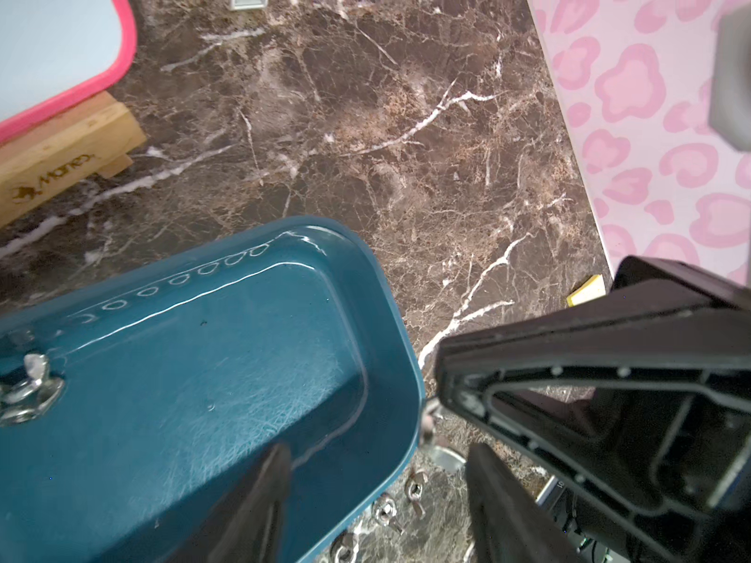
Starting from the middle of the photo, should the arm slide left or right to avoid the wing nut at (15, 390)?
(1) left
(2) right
(2) right
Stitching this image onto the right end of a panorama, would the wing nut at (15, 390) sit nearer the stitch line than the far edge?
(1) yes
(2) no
(1) yes
